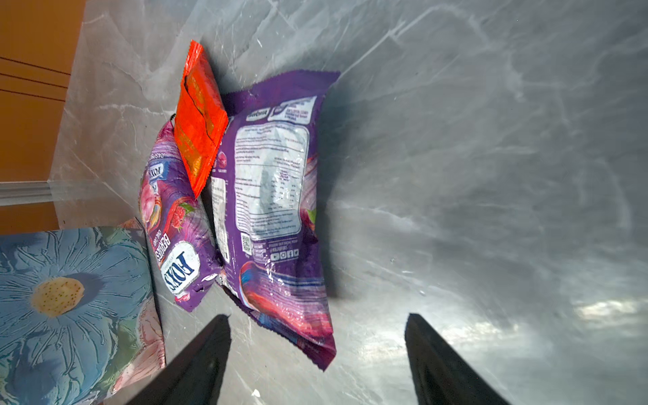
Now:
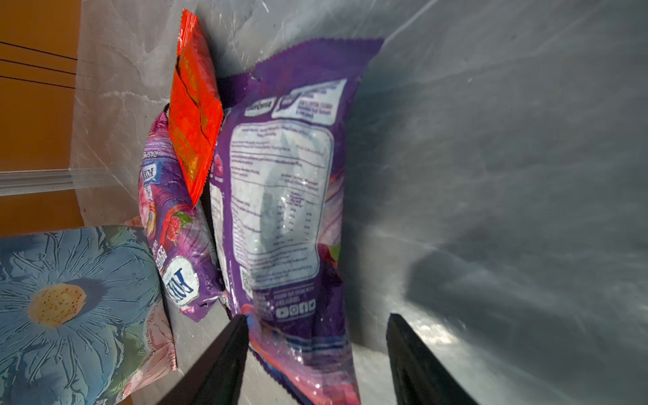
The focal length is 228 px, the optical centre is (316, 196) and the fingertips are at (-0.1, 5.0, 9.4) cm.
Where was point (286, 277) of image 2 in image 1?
[277, 233]
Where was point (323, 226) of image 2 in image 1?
[303, 194]
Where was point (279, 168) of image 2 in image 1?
[273, 153]
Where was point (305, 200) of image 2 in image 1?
[291, 176]
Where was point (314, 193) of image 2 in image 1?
[297, 170]
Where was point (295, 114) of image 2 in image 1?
[284, 118]
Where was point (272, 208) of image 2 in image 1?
[268, 181]
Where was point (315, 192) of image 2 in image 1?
[297, 169]
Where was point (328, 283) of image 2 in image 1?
[308, 242]
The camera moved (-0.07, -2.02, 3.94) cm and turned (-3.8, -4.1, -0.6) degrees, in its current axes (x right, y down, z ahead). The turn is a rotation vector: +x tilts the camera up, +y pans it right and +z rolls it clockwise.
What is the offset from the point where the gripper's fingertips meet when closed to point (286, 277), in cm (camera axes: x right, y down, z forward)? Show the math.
In image 1: (277, 233)
Lens distortion: small
Corrected for the turn = (277, 233) rotated by (3.8, 4.1, 0.6) degrees = (294, 217)
Shift in y = 217 - 277 = -60 px
Pixels from centre = 217 - 196 = 21 px
Depth = (focal length * move down - pixels from centre * move ahead) / shift = (228 * (-2.02) - 21 * 3.94) / (-60) = (-460.56 - 82.74) / (-60) = -543.3 / (-60) = 9.1 cm
Right of the camera ~ -1.2 cm
Down from the camera ~ 3.0 cm
From the fingertips = (right, down, depth) - fingertips = (-1.2, 3.0, 9.1) - (-0.1, 5.0, 9.4) = (-1.1, -2.0, -0.3) cm
Would closing now pinch that exact spot? no
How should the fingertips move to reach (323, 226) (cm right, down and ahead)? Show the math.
In image 1: (303, 194)
Lens distortion: small
Corrected for the turn = (303, 194) rotated by (3.8, 4.1, 0.6) degrees = (319, 179)
Shift in y = 179 - 226 = -47 px
Pixels from centre = 179 - 196 = -17 px
Depth = (focal length * move down - pixels from centre * move ahead) / shift = (228 * (-2.02) - (-17) * 3.94) / (-47) = (-460.56 - (-66.98)) / (-47) = -393.58 / (-47) = 8.4 cm
Right of the camera = (x - centre x) * depth / focal length = (323 - 316) * 8.4 / 228 = 0.3 cm
Down from the camera = (y - centre y) * depth / focal length = (226 - 196) * 8.4 / 228 = 1.1 cm
From the fingertips = (right, down, depth) - fingertips = (0.3, 1.1, 8.4) - (-0.1, 5.0, 9.4) = (0.4, -3.9, -1.0) cm
Would closing now pinch that exact spot? no
